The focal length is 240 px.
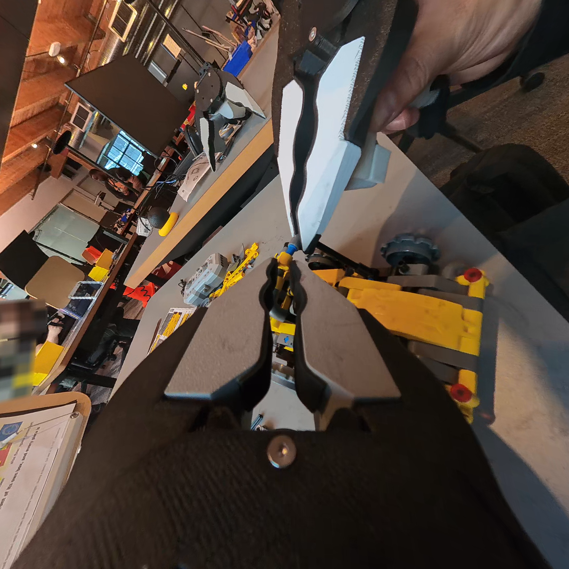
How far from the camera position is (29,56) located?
3.99 meters

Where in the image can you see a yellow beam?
(282, 278)

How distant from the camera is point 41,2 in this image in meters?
3.98

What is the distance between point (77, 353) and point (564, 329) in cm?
203.0

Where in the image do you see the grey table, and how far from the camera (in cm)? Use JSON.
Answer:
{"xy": [523, 400], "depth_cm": 11.9}

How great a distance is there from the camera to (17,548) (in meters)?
0.28

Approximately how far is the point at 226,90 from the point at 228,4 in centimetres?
675.1

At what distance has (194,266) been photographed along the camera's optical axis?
0.59 m

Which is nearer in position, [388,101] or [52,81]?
[388,101]

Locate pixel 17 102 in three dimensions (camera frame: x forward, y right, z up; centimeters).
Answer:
(435.3, -486.7, 332.6)

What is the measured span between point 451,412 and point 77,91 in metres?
1.25

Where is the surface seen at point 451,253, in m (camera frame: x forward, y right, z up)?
(0.176, 0.123, 0.023)

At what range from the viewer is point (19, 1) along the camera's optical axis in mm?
2417

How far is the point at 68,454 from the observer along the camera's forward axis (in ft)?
1.22

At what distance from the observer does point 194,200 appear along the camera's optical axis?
0.55 metres

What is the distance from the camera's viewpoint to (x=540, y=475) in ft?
0.34

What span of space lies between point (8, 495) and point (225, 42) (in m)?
5.62

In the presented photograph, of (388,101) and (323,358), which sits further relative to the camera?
(388,101)

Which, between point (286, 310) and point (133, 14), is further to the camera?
point (133, 14)
